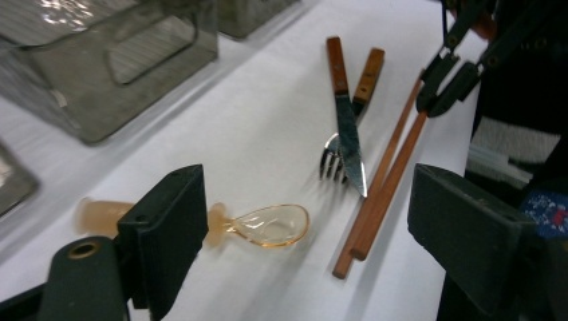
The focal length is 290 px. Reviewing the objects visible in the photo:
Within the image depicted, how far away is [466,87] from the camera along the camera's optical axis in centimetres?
18.7

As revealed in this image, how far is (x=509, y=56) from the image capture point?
17.3 cm

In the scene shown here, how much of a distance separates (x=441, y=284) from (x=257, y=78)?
0.217 metres

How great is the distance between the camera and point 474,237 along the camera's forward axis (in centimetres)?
7.1

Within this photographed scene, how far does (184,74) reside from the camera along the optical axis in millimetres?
249

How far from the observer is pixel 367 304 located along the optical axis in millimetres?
156

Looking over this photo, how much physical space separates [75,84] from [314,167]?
0.159m

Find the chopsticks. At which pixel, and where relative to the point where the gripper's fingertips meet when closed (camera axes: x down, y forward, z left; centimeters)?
(389, 171), offset (0.1, 10.1, -6.8)

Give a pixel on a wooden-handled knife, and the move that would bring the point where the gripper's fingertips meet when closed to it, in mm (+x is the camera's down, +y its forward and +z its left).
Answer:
[344,126], offset (-35, 116, -38)

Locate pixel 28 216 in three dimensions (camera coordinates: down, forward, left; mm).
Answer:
(32, 168, 149)

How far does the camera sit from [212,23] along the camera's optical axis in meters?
0.251

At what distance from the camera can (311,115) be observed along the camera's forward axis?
24.8cm

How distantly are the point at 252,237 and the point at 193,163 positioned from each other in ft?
0.230

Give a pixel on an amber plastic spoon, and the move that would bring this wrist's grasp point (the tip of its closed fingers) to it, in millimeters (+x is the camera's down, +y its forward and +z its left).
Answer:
(268, 224), offset (32, 66, 19)

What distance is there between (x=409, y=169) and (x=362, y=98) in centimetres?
7.3

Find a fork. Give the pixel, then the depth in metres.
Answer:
[332,159], 0.216 metres

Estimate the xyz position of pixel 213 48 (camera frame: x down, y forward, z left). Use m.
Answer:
(-0.104, 0.269, 0.065)

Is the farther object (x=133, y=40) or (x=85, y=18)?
(x=85, y=18)

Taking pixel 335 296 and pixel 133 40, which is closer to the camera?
pixel 335 296

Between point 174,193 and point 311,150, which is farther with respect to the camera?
point 311,150

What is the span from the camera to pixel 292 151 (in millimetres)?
220
